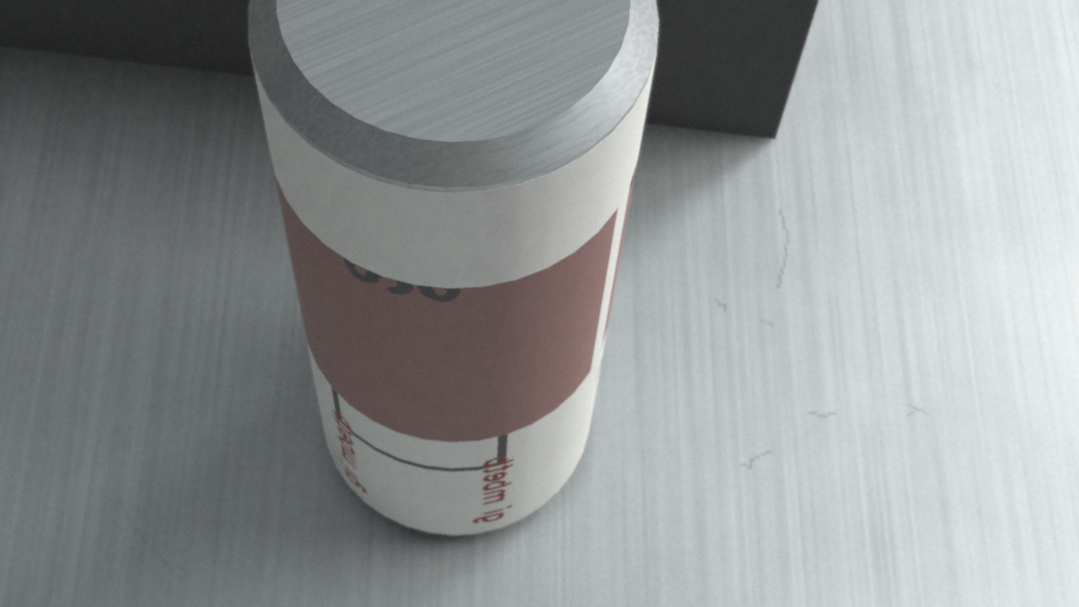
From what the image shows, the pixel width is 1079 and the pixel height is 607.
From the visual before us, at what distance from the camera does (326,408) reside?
11.16 inches

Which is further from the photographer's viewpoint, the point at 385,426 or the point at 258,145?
the point at 258,145

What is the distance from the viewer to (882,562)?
0.310m

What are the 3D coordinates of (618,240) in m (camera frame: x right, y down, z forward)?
(0.012, -0.009, 0.238)

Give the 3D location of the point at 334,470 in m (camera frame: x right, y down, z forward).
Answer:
(-0.041, 0.033, 0.314)

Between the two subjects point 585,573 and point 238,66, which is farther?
point 238,66

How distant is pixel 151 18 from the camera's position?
0.343 metres

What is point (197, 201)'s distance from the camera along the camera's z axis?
13.45 inches

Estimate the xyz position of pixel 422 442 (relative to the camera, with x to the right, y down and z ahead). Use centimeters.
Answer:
(-1.9, 2.3, 26.5)

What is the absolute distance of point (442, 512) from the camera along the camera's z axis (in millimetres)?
294

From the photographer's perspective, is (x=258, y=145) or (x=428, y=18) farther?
(x=258, y=145)

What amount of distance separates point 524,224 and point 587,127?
0.64 inches

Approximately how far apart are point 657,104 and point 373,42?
15.8cm

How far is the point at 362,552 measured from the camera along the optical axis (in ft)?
1.007

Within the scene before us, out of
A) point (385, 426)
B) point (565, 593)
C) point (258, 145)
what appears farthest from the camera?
point (258, 145)

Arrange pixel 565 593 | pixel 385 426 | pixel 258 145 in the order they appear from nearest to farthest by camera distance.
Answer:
pixel 385 426, pixel 565 593, pixel 258 145

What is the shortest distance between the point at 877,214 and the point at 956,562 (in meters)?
0.079

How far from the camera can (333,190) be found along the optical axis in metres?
0.203

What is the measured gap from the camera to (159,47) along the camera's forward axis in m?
0.352

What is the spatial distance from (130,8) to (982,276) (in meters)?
0.191

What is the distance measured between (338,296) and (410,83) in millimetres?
45

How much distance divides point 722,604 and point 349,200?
0.138 metres

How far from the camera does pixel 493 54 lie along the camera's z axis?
0.198m
